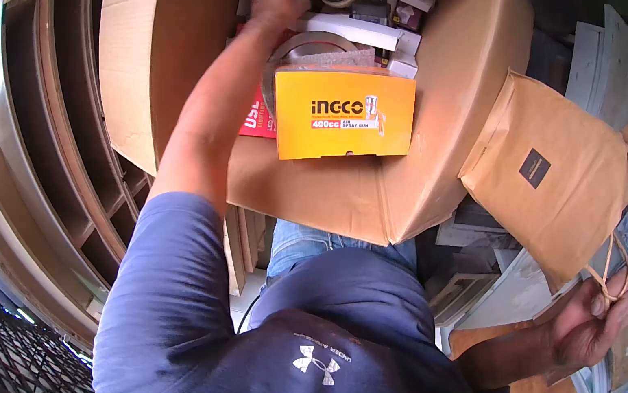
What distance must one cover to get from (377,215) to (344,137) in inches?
5.58

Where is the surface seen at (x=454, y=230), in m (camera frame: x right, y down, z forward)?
(0.557, 0.135, 0.877)

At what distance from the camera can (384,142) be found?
0.377 meters

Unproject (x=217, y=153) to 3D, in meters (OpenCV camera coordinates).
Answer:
(-0.103, -0.045, 0.251)

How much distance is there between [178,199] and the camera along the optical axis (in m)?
0.181

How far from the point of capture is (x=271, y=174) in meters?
0.417

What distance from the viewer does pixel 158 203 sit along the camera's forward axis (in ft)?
0.579

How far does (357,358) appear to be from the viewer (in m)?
0.188

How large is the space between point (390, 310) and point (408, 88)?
1.048 ft

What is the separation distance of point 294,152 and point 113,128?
350 mm

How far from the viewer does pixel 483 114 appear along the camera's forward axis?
24.6 centimetres

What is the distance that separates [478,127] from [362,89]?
17.0 centimetres

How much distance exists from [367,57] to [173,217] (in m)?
0.411

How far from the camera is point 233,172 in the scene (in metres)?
0.403

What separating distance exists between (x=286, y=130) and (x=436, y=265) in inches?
66.73

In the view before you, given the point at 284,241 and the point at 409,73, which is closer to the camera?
the point at 409,73

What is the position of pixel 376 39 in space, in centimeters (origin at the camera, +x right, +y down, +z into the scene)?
(11.0, -26.9, 36.1)

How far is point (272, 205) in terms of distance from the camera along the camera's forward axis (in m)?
0.363

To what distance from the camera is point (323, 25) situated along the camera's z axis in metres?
0.383
